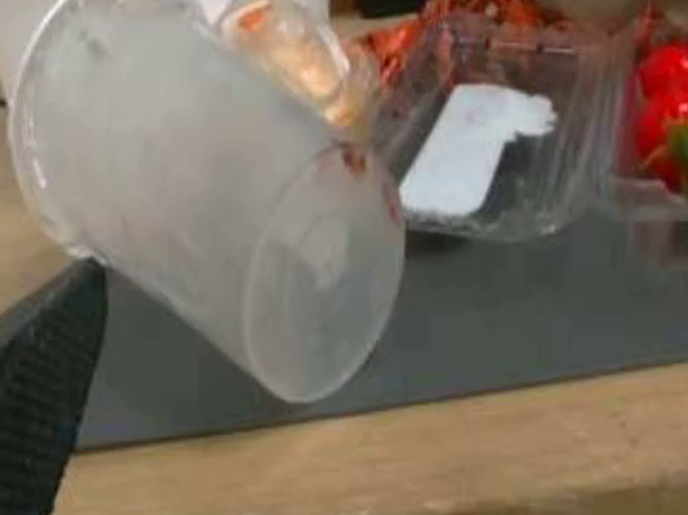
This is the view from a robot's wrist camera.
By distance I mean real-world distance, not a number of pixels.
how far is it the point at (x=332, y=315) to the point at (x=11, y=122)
133 millimetres
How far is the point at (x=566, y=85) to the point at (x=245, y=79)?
199 millimetres
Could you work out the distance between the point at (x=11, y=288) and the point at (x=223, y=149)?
152 millimetres
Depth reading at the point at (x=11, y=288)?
301 millimetres
